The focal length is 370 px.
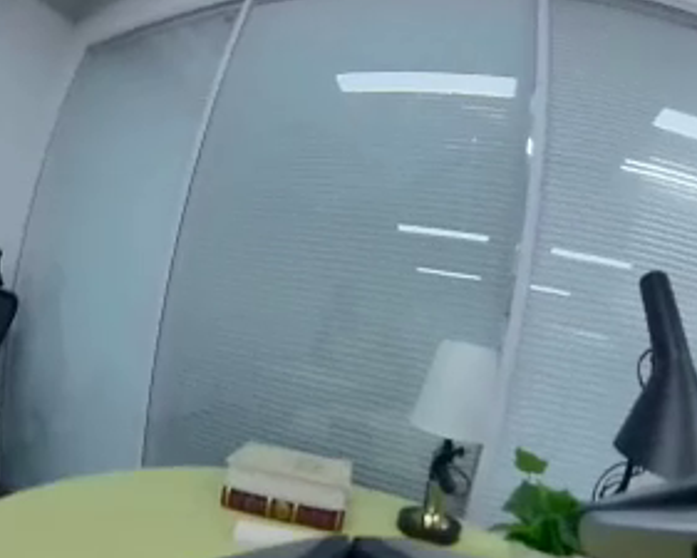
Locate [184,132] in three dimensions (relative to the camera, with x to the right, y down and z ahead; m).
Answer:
(-0.622, -0.583, 1.373)

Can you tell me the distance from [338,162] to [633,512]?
44.66 inches

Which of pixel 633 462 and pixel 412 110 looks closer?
pixel 633 462

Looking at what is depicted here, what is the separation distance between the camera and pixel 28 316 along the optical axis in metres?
1.489

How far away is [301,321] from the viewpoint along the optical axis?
1.073 m

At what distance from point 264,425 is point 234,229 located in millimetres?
634

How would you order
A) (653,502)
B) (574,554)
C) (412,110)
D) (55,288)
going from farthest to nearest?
(55,288), (412,110), (574,554), (653,502)

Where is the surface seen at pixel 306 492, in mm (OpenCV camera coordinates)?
(-72, 362, 567)

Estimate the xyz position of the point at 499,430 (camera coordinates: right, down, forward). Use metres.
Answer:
(0.390, 0.375, 0.861)

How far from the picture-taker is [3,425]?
1436 mm

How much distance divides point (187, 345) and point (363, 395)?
0.616 m

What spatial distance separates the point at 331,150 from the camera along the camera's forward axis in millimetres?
1168

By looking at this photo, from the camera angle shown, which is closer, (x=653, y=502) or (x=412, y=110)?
(x=653, y=502)

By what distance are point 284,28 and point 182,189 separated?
737 millimetres

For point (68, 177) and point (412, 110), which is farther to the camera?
point (68, 177)

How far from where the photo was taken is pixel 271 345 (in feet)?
3.550

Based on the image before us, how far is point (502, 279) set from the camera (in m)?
0.947

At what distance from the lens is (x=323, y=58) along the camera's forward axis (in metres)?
1.263

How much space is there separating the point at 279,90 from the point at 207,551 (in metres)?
1.363

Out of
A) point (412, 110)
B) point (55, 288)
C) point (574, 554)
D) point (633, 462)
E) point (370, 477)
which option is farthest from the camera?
point (55, 288)

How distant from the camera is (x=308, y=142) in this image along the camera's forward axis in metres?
1.197

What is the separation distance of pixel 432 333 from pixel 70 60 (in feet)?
8.253

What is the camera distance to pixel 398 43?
1.195 meters
